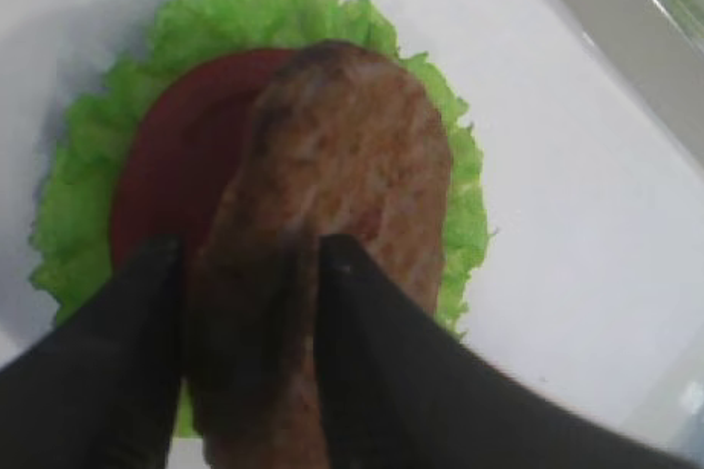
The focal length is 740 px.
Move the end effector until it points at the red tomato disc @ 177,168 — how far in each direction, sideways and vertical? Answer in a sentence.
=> You'd go 1.7 cm to the left and 0.7 cm up.
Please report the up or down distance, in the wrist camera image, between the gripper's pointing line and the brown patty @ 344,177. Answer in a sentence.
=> The brown patty @ 344,177 is 2.3 cm up.
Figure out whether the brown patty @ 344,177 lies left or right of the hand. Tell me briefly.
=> Right for the brown patty @ 344,177.
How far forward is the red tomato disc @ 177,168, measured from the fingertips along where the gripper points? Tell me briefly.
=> About 5.2 cm, forward only.
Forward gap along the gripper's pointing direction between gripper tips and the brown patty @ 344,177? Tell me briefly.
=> About 1.3 cm, forward only.
